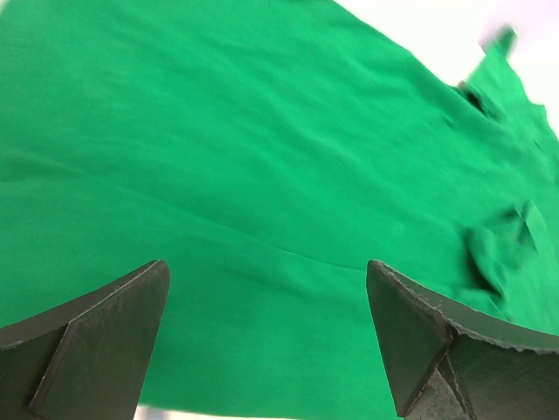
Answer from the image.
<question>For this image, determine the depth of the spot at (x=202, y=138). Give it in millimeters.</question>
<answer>232 millimeters</answer>
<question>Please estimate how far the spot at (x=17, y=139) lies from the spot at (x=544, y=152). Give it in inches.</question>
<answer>21.3 inches</answer>
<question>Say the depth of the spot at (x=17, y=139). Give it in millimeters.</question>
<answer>184 millimeters</answer>
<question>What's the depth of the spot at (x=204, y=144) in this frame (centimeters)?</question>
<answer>23.1 centimeters</answer>
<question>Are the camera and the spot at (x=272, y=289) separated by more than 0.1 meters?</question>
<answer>yes</answer>
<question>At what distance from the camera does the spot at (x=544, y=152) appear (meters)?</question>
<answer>0.431 meters</answer>
